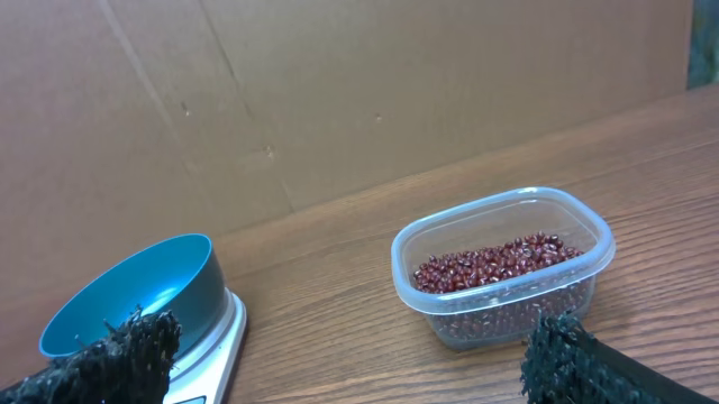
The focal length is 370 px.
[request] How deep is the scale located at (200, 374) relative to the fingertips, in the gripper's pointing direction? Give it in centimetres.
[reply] About 16.7 centimetres.
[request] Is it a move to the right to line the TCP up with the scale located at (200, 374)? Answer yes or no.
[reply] no
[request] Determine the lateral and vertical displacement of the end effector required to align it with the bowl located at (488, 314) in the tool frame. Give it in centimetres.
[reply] Aligning the claw with the bowl located at (488, 314) in the end effector's frame takes 9.3 centimetres to the right and 11.1 centimetres down.
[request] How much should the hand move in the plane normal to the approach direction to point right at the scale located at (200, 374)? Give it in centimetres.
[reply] The gripper should go 14.7 centimetres to the left and 21.7 centimetres down.
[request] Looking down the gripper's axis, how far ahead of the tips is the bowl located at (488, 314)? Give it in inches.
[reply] Around 5.2 inches to go.
